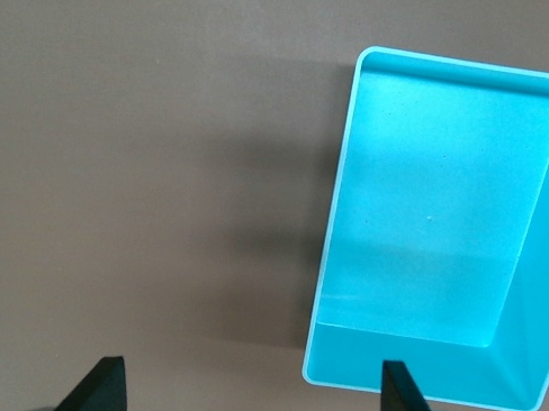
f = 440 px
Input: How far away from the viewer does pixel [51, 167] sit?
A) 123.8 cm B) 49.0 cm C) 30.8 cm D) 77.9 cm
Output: B) 49.0 cm
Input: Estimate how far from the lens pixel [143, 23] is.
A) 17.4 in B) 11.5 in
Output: A) 17.4 in
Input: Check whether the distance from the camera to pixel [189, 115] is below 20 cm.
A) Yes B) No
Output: B) No
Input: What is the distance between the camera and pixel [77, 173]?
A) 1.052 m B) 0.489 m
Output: B) 0.489 m
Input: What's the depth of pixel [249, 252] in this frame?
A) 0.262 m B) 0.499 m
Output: B) 0.499 m
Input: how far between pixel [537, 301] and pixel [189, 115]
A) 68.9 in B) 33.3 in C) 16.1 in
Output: C) 16.1 in
